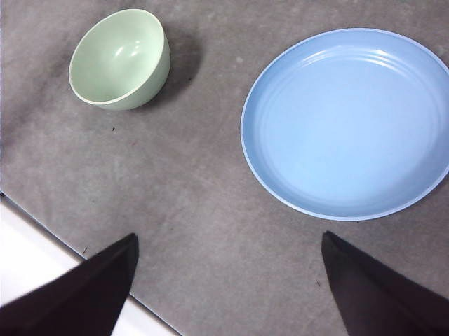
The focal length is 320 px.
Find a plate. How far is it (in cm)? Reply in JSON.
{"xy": [347, 122], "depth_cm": 32.5}
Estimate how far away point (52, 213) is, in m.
0.41
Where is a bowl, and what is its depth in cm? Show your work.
Location: (118, 59)
Opposite edges: (71, 59), (170, 59)
Size in pixels = 170 - 71 = 99 px
Actual size ≈ 12.8 cm
Distance from the camera = focal length * actual size / size in pixels = 320 * 12.8 / 99 = 41.4 cm
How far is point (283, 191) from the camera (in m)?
0.31
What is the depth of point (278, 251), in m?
0.31
